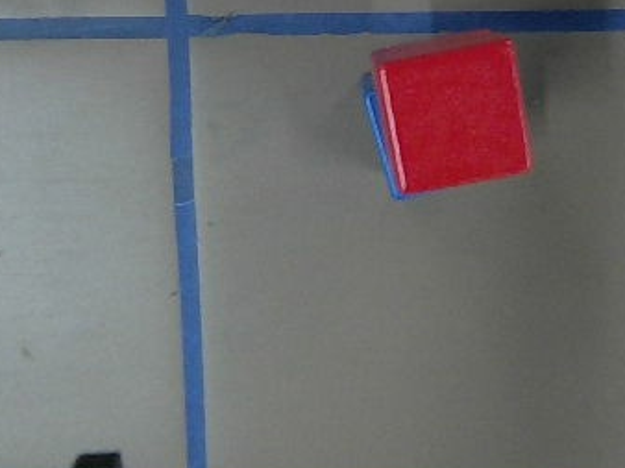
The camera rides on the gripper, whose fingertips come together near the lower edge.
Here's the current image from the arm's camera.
Operator: What offset, measured in the gripper's frame, separates the fingertips from the red block located at <450, 91> (cm)? No need to be exact. Answer in a sentence.
Robot: Using the gripper's own axes, the move from the fingertips to the red block located at <450, 91> is 4 centimetres to the right, 6 centimetres up and 15 centimetres forward.
